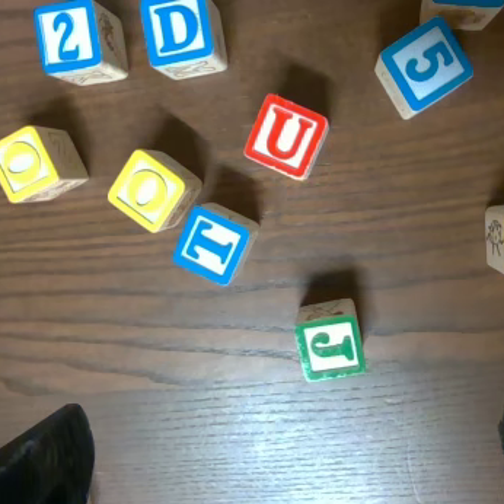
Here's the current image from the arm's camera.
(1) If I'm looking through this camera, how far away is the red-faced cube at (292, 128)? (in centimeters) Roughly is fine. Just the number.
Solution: 21
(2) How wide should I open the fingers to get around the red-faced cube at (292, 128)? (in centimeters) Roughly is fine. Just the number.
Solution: 3
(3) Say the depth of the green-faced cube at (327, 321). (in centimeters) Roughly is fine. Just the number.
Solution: 22
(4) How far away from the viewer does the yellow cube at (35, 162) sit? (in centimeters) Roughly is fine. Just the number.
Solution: 23
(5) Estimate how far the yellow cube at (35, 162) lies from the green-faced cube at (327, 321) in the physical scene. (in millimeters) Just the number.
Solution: 160
